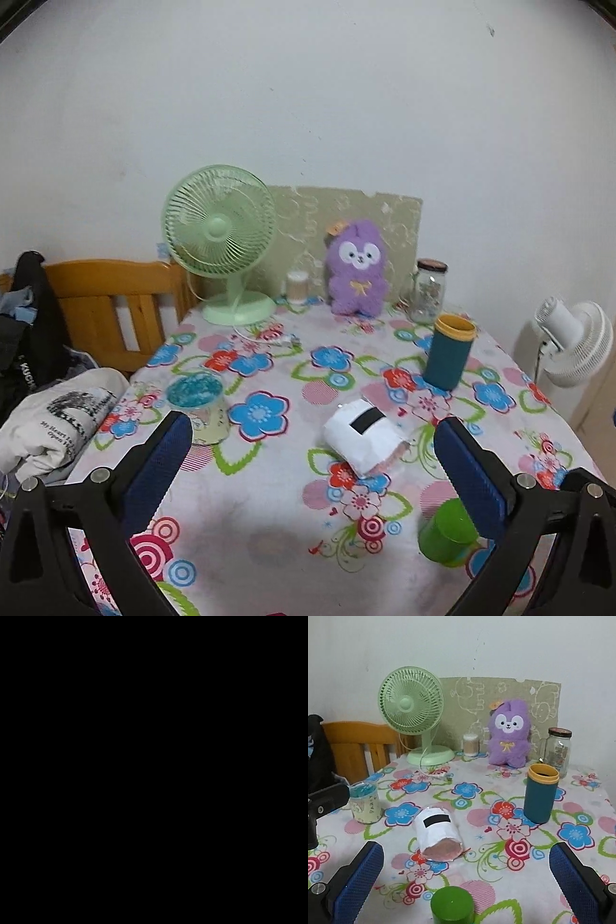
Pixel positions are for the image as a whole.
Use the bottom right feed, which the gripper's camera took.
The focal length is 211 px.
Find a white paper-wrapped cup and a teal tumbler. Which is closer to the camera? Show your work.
White paper-wrapped cup: pixel (438, 832), depth ≈ 30.2 cm
Teal tumbler: pixel (540, 793), depth ≈ 37.8 cm
Depths: 30.2 < 37.8
Closer: white paper-wrapped cup
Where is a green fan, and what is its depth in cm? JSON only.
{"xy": [412, 713], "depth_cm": 58.0}
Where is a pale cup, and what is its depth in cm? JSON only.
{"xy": [364, 802], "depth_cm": 38.4}
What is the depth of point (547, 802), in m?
0.384
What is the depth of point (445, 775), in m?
0.588
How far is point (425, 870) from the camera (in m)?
0.310
